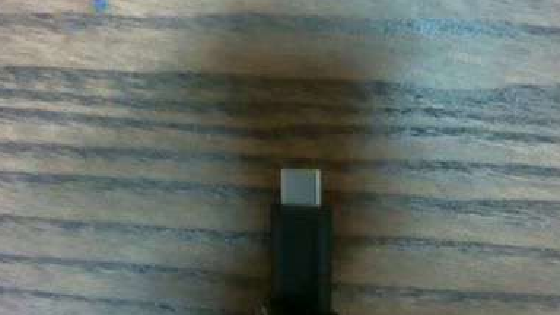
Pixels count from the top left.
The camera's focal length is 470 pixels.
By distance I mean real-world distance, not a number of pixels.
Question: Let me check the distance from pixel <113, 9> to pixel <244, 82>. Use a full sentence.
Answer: The 3D distance between pixel <113, 9> and pixel <244, 82> comes to 2.9 centimeters.

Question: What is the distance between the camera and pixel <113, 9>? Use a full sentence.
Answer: Pixel <113, 9> appears at a camera distance of 9.5 centimeters.

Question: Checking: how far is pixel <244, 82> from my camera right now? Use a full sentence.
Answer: Looking through the camera, pixel <244, 82> is about 9.5 centimeters away.

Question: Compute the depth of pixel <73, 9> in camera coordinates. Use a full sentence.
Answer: Seen from the camera, pixel <73, 9> lies at a depth of 9.6 centimeters.

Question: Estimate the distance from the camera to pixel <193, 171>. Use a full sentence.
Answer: From where the picture was taken, pixel <193, 171> is about 9.7 centimeters away.

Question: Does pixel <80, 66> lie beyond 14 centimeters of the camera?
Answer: No

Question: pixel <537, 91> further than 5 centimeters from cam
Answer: Yes

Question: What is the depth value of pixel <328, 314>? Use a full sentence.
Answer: The camera sees pixel <328, 314> at a depth of 8.8 centimeters.

